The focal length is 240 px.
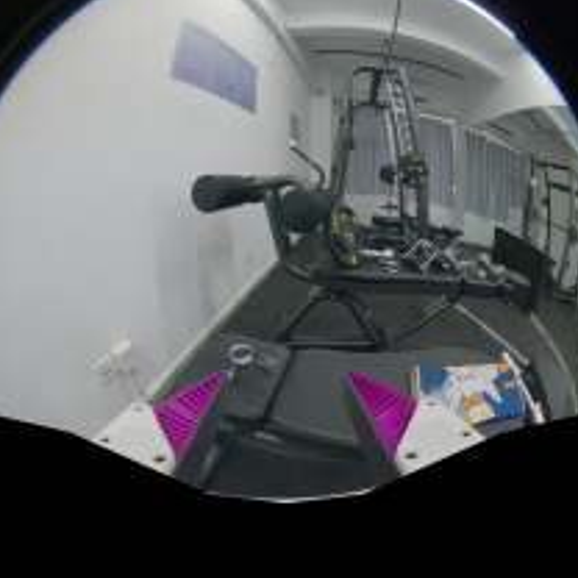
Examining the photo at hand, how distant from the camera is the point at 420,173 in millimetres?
1763

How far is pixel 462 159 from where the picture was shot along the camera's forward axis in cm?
329.1

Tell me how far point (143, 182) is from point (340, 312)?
1.54 meters

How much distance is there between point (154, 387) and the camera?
952 mm

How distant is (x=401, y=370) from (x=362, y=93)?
429.2 centimetres

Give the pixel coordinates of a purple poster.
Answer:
(215, 65)

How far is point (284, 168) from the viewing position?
95.97 inches

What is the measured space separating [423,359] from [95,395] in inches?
42.41

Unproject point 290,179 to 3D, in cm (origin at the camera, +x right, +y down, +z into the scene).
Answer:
(0.7, -45.2, 93.3)

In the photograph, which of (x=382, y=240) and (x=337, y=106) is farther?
(x=337, y=106)

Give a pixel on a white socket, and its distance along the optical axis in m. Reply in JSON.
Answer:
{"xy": [109, 370], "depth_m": 0.682}

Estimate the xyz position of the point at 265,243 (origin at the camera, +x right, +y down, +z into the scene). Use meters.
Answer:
(-0.218, -0.423, 2.216)

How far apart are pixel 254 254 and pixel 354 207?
3.20 meters

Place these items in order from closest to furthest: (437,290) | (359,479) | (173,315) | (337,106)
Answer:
(359,479)
(437,290)
(173,315)
(337,106)

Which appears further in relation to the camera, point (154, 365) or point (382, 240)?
point (382, 240)

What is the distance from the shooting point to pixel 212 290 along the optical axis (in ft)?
4.73

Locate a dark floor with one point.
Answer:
[393, 320]

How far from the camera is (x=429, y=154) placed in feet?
11.73

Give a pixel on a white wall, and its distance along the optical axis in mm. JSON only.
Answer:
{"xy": [101, 209], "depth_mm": 586}

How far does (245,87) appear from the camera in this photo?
124.1 cm

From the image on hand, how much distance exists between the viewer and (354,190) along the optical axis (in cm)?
431.2

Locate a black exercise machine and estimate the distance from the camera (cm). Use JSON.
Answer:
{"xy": [304, 251], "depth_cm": 302.5}
